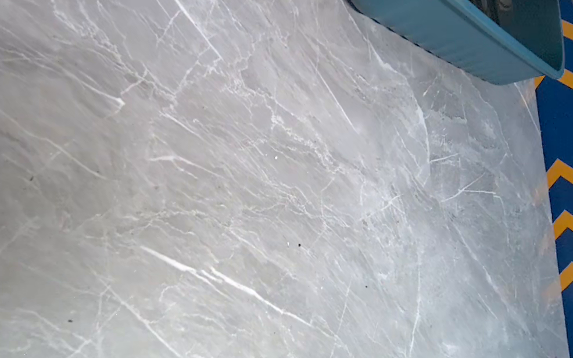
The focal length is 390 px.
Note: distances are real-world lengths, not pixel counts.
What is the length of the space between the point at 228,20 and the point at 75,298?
171mm

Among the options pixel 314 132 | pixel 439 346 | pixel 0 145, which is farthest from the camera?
pixel 439 346

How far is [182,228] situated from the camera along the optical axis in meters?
0.201

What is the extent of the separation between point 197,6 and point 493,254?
16.20 inches

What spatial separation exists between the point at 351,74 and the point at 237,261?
17.9 centimetres

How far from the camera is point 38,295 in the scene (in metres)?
0.151

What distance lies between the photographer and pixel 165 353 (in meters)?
0.183

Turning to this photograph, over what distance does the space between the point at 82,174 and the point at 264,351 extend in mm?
135

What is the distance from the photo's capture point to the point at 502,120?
1.785 feet

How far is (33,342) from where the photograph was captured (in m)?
0.147

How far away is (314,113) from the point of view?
286 mm

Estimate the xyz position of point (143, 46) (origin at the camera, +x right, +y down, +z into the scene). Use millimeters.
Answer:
(-74, -63, 204)

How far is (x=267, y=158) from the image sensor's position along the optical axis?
24.9 centimetres

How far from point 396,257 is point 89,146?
24.8cm

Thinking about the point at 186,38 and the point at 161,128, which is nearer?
the point at 161,128

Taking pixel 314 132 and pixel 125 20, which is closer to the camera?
pixel 125 20

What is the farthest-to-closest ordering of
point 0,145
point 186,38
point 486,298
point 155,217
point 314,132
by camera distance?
1. point 486,298
2. point 314,132
3. point 186,38
4. point 155,217
5. point 0,145

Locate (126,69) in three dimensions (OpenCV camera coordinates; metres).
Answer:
(-0.080, -0.050, 0.195)

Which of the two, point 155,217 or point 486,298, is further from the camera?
point 486,298

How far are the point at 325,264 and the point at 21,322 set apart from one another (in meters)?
0.180

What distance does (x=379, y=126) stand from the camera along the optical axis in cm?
34.2

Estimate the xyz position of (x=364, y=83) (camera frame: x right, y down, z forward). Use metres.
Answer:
(0.063, -0.072, 0.336)

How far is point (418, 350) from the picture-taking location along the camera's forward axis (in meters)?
0.330
